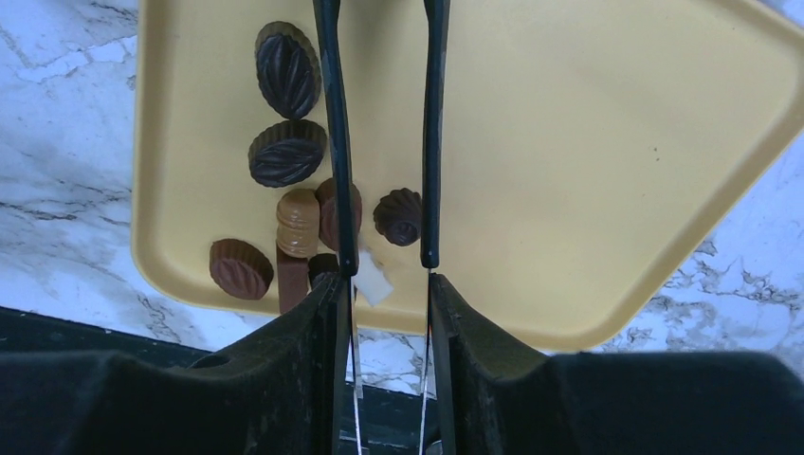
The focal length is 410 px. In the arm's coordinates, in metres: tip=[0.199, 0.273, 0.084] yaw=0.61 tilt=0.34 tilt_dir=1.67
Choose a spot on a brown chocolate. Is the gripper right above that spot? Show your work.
Brown chocolate: pixel (297, 208)
Going straight down, the gripper lands at: (370, 193)
Gap right in the image ≈ -0.035 m
Gap up in the image ≈ 0.005 m, after correcting for the viewing angle (in raw pixels, the point is below the landing spot)
Image right, in the arm's axes = (cos(yaw), sin(yaw)) = (cos(0.61), sin(0.61)) = (0.820, 0.573)
Image up, in the arm's axes = (-sin(yaw), cos(yaw)) = (-0.573, 0.820)
Move = gap right × image right + gap up × image up = -0.035 × (0.820, 0.573) + 0.005 × (-0.573, 0.820) = (-0.032, -0.016) m
Goal = tip + move = (0.199, 0.273) + (-0.032, -0.016) = (0.167, 0.257) m
Length of the move = √((-0.032)² + (-0.016)²) = 0.036 m
Lined up (within 0.02 m)? 0.036 ≥ 0.02, so no
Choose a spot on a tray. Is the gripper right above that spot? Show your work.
Tray: pixel (624, 106)
Going straight down, the gripper lands at: (370, 193)
Gap right in the image ≈ 0.127 m
Gap up in the image ≈ 0.037 m
Image right, in the arm's axes = (cos(yaw), sin(yaw)) = (cos(0.61), sin(0.61)) = (0.820, 0.573)
Image up, in the arm's axes = (-sin(yaw), cos(yaw)) = (-0.573, 0.820)
Move = gap right × image right + gap up × image up = 0.127 × (0.820, 0.573) + 0.037 × (-0.573, 0.820) = (0.083, 0.103) m
Goal = tip + move = (0.199, 0.273) + (0.083, 0.103) = (0.282, 0.376) m
Length of the move = √(0.083² + 0.103²) = 0.132 m
Lined up (within 0.02 m)? 0.132 ≥ 0.02, so no
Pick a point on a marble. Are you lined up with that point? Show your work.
Marble: pixel (727, 302)
Going straight down, the gripper lands at: (370, 193)
Gap right in the image ≈ 0.277 m
Gap up in the image ≈ -0.130 m
Image right, in the arm's axes = (cos(yaw), sin(yaw)) = (cos(0.61), sin(0.61)) = (0.820, 0.573)
Image up, in the arm's axes = (-sin(yaw), cos(yaw)) = (-0.573, 0.820)
Move = gap right × image right + gap up × image up = 0.277 × (0.820, 0.573) + (-0.130) × (-0.573, 0.820) = (0.302, 0.052) m
Goal = tip + move = (0.199, 0.273) + (0.302, 0.052) = (0.501, 0.325) m
Length of the move = √(0.302² + 0.052²) = 0.306 m
Lined up (within 0.02 m)? 0.306 ≥ 0.02, so no
